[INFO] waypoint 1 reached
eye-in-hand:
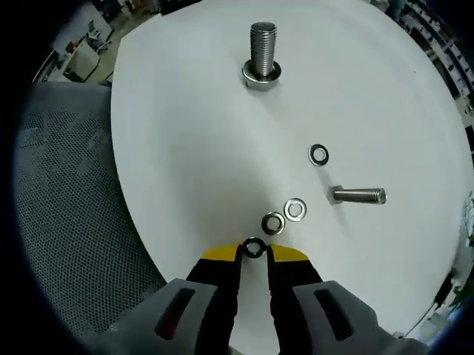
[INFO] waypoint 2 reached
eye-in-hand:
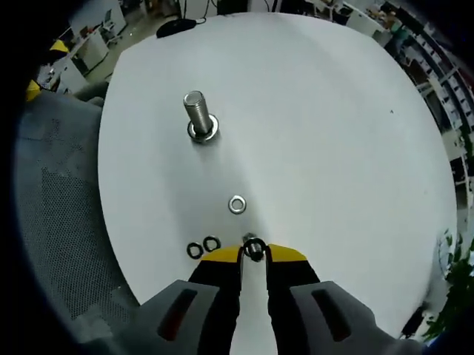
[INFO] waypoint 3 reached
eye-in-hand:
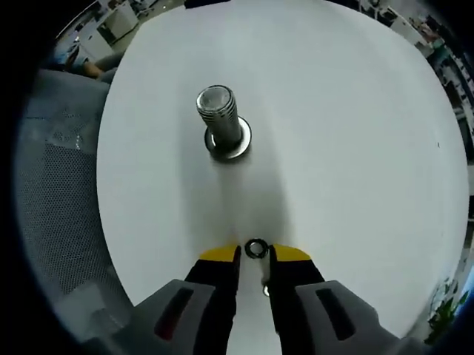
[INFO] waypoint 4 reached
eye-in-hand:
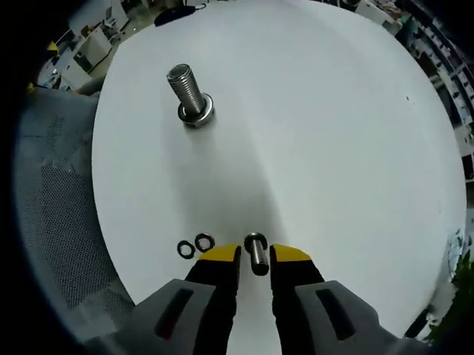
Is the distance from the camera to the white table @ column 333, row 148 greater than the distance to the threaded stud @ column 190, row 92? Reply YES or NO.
YES.
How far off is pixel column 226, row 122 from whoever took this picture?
146 mm.
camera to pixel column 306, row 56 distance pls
166 mm.
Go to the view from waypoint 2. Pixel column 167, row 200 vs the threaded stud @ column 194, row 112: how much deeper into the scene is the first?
32 mm.
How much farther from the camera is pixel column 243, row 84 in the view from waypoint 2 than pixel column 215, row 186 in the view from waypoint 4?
62 mm.
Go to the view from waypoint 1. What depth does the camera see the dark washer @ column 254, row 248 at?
120 mm.
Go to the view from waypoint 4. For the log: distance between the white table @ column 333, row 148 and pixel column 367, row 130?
67 mm.
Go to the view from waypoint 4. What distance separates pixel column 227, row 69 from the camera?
158 mm.
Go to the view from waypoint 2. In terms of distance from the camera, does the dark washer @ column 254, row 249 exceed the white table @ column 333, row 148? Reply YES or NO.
NO.
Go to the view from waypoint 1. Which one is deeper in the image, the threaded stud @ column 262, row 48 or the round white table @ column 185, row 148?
The round white table.
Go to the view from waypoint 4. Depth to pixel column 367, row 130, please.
149 mm.
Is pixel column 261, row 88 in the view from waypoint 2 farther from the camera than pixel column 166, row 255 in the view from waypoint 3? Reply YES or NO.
YES.
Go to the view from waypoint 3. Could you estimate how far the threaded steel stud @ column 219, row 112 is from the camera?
65 mm.
